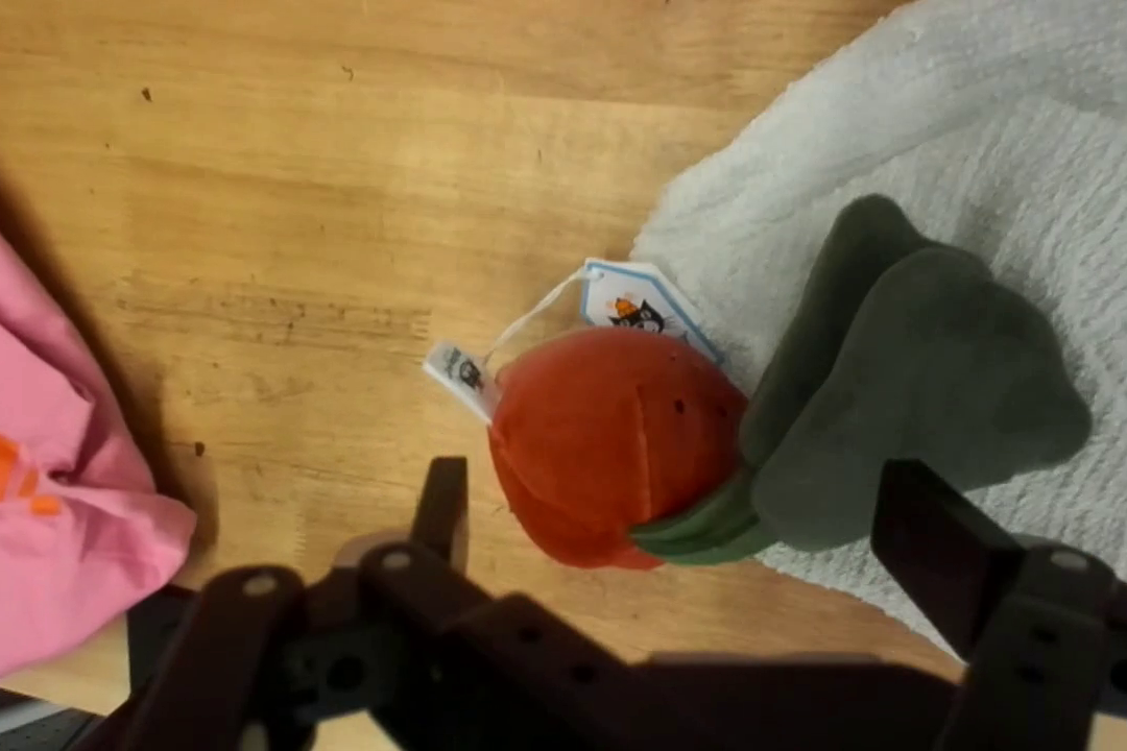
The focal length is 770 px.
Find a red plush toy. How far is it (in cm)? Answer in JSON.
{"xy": [610, 437], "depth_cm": 19.3}
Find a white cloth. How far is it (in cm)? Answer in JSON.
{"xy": [1102, 209], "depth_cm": 20.1}
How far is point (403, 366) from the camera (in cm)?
29.6
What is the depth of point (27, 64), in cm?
30.5
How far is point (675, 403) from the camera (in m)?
0.201
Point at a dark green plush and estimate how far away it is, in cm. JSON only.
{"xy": [954, 385], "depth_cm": 18.1}
